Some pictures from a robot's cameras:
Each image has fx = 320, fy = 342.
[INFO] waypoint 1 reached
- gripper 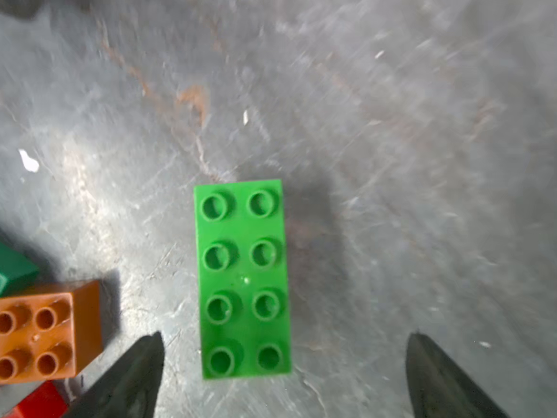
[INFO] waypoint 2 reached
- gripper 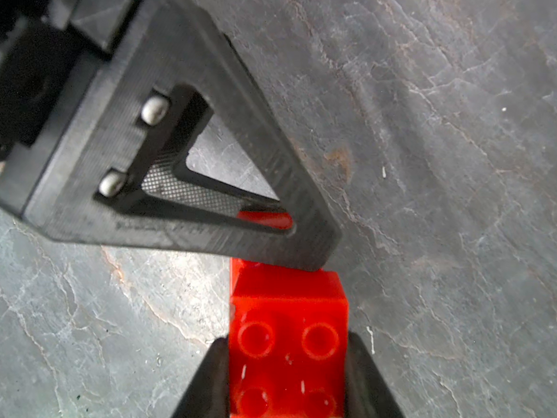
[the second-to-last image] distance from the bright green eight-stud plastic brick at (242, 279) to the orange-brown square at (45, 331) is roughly 88 millimetres
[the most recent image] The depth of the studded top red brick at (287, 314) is 84 millimetres.
